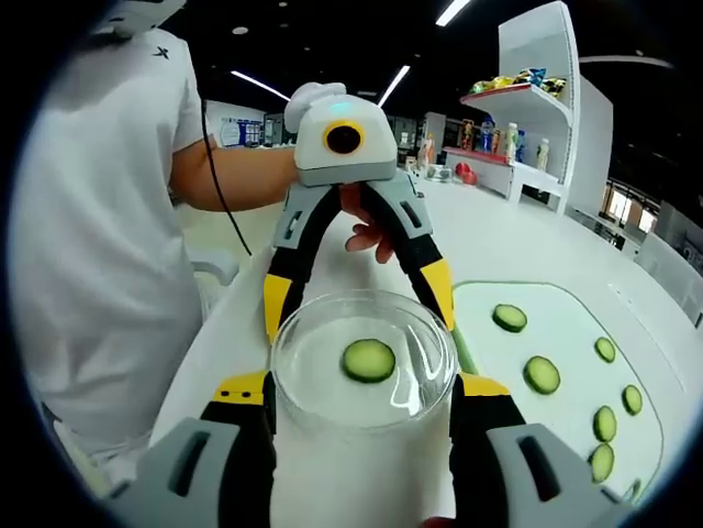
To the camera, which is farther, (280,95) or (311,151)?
(280,95)

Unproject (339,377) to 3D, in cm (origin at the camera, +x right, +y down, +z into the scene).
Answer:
(-1.4, 6.2, 11.8)

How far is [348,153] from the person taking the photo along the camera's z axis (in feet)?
0.44

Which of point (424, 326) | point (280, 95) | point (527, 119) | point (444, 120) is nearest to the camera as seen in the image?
point (424, 326)

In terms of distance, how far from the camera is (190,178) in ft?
0.82

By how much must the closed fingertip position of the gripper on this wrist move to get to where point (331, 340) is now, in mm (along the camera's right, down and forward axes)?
(-32, -10, 8)

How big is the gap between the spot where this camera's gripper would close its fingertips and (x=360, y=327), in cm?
2.6

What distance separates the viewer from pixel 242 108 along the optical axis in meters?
4.31

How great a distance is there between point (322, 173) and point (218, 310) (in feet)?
0.46

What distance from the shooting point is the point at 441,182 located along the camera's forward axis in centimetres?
88.0

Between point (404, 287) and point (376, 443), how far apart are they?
0.14 metres

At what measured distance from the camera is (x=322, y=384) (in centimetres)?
11.4

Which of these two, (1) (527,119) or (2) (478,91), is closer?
(1) (527,119)

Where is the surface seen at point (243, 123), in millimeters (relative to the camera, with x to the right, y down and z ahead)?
(-3111, -3626, 4570)

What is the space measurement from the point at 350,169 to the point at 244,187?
0.19 meters

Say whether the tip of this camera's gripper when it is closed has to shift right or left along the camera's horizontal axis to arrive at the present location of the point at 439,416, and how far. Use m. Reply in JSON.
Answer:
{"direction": "right", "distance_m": 0.031}

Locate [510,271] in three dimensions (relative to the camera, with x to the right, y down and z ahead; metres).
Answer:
(0.185, 0.008, 0.256)

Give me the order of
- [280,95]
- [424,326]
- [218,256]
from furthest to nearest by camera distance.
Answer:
[280,95], [218,256], [424,326]

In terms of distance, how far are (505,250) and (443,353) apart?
27.3 centimetres

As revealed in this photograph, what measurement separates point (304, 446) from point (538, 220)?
30.01 inches

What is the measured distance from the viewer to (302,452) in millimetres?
84

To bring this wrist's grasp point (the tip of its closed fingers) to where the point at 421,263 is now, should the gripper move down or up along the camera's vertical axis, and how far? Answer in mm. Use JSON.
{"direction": "up", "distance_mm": 56}

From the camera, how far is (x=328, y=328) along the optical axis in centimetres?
14.2

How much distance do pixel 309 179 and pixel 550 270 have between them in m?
0.34

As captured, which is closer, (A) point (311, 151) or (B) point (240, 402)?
(B) point (240, 402)

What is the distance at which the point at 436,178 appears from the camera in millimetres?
887

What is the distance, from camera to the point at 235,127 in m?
4.38
